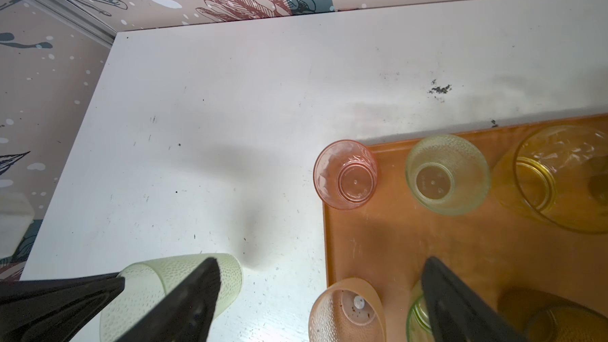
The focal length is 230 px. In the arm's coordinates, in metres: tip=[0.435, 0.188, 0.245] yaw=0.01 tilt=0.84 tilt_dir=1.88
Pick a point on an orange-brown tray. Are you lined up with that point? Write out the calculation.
Orange-brown tray: at (502, 250)
Where the gripper would land if lowered vertically: (374, 235)
Gap right in the image ≈ 0.140 m
Gap up in the image ≈ -0.014 m
Image right, in the arm's axes = (cos(yaw), sin(yaw)) = (cos(0.01), sin(0.01)) = (1.000, 0.010)
Image up, in the arm's axes = (-sin(yaw), cos(yaw)) = (-0.010, 1.000)
Move = gap right × image right + gap up × image up = 0.140 × (1.000, 0.010) + (-0.014) × (-0.010, 1.000) = (0.140, -0.013) m
New position = tip + move = (0.435, 0.188) + (0.140, -0.013) = (0.575, 0.175) m
Distance to move = √(0.140² + (-0.013)²) = 0.141 m
Lined up (within 0.02 m)? 0.141 ≥ 0.02, so no
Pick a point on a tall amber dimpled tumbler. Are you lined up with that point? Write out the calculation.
Tall amber dimpled tumbler: at (570, 178)
Where the gripper would land if lowered vertically: (374, 235)
Gap right in the image ≈ 0.220 m
Gap up in the image ≈ 0.056 m
Image right, in the arm's axes = (cos(yaw), sin(yaw)) = (cos(0.01), sin(0.01)) = (1.000, 0.010)
Image up, in the arm's axes = (-sin(yaw), cos(yaw)) = (-0.010, 1.000)
Move = gap right × image right + gap up × image up = 0.220 × (1.000, 0.010) + 0.056 × (-0.010, 1.000) = (0.219, 0.058) m
New position = tip + move = (0.435, 0.188) + (0.219, 0.058) = (0.654, 0.246) m
Distance to move = √(0.219² + 0.058²) = 0.227 m
Lined up (within 0.02 m)? 0.227 ≥ 0.02, so no
